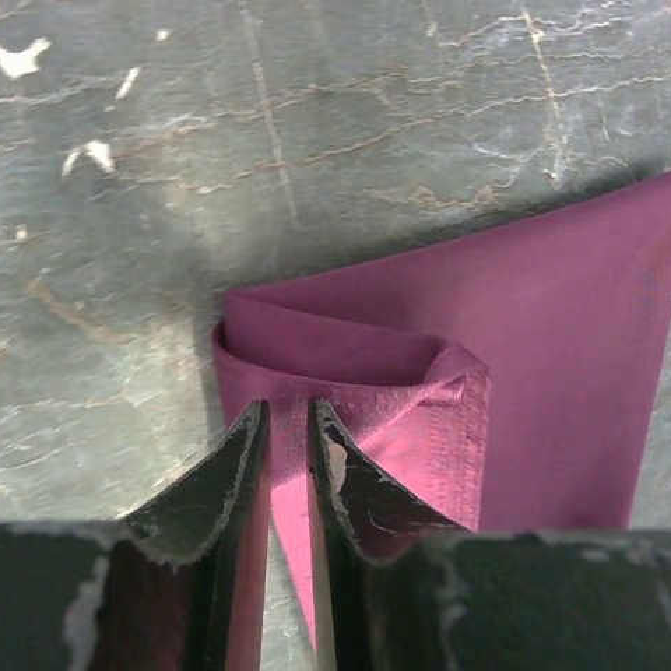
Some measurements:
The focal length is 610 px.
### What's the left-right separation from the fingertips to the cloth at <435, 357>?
right 4.1 cm

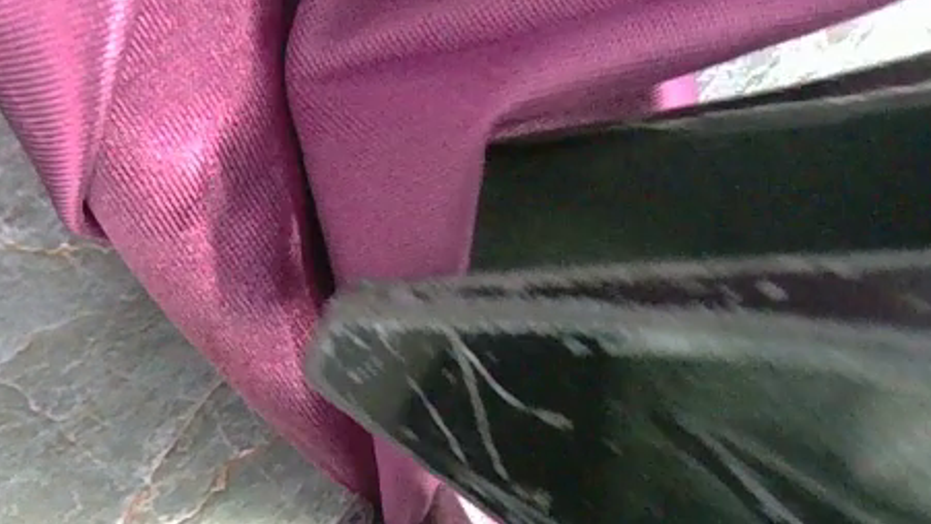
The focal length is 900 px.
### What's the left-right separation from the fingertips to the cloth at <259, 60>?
left 1.5 cm

